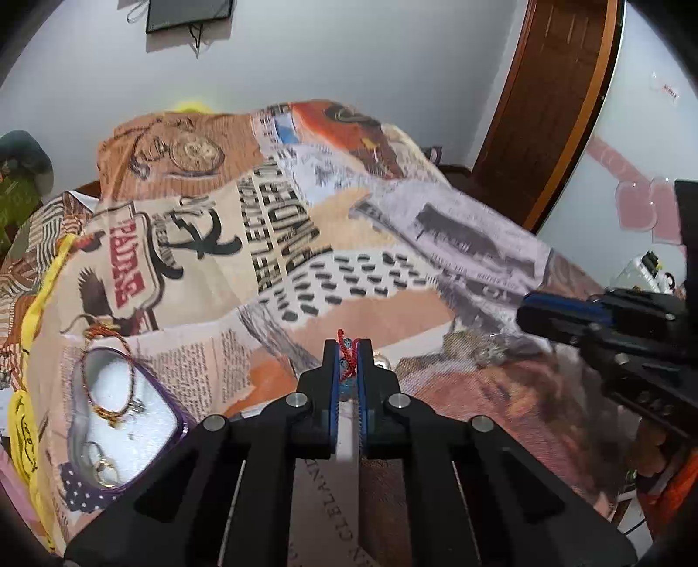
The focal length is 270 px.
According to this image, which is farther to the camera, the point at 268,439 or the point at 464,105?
the point at 464,105

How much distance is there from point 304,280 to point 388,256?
7.6 cm

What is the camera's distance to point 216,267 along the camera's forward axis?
0.738 feet

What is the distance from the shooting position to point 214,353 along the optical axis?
0.18 m

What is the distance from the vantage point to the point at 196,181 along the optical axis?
0.42 m

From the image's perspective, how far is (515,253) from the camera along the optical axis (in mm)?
301

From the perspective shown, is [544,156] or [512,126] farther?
[512,126]

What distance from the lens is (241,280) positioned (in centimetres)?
22.4

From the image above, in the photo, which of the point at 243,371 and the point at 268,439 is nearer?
the point at 268,439

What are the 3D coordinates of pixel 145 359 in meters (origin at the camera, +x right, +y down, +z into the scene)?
(-0.160, 0.061, 0.159)

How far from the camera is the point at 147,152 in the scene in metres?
0.36

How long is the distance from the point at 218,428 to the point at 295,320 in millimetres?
103

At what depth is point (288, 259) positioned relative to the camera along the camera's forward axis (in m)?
0.23

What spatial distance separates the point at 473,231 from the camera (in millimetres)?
315

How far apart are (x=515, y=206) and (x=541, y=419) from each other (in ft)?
6.47

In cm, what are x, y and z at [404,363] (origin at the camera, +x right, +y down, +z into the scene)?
(3.3, 4.9, 15.5)

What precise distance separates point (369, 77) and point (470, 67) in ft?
2.63

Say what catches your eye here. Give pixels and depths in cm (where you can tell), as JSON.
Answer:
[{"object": "small bell", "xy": [382, 360]}, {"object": "braided orange bracelet", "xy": [111, 383]}, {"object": "purple-rimmed white jewelry box", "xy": [131, 418]}, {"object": "wooden door", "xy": [545, 109], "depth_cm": 113.9}]
